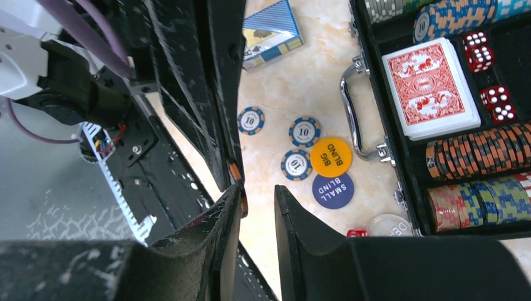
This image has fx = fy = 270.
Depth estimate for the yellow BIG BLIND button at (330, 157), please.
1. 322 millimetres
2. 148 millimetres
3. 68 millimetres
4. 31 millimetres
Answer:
1. 322 millimetres
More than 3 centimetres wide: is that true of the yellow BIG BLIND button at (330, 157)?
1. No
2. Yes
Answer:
2. Yes
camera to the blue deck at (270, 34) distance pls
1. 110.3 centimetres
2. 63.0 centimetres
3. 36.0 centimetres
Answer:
3. 36.0 centimetres
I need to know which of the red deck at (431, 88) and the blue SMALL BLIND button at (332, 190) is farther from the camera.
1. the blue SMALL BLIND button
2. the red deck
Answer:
1. the blue SMALL BLIND button
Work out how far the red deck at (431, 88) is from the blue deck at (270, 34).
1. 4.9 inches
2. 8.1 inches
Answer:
2. 8.1 inches
